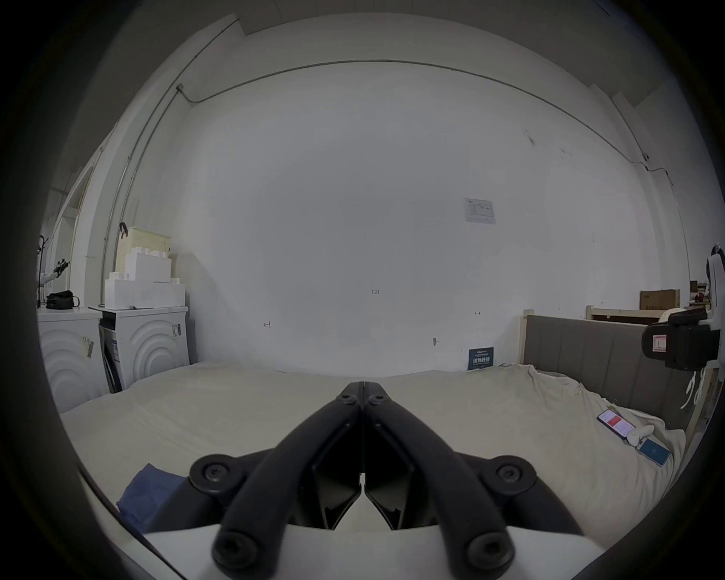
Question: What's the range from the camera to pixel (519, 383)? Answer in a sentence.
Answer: Pixel (519, 383) sits 768 millimetres from the camera.

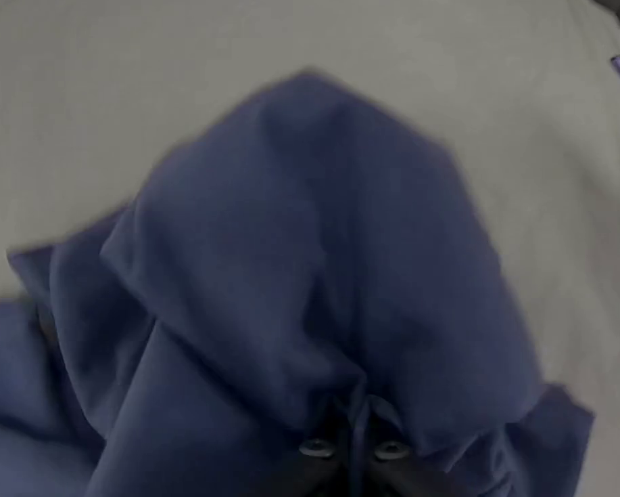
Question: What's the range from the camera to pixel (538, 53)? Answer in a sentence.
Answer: Pixel (538, 53) sits 330 millimetres from the camera.

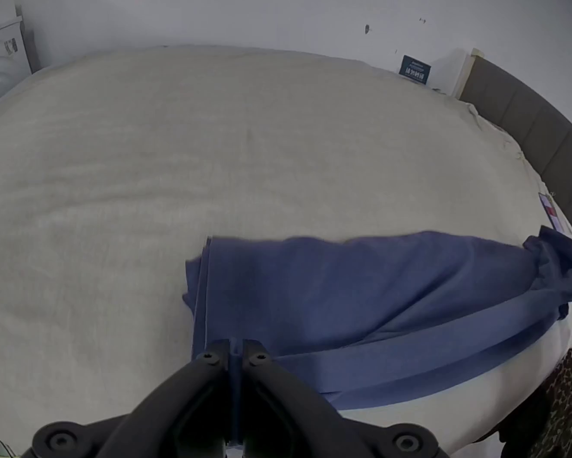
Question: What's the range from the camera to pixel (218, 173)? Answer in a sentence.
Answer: Pixel (218, 173) sits 251 millimetres from the camera.

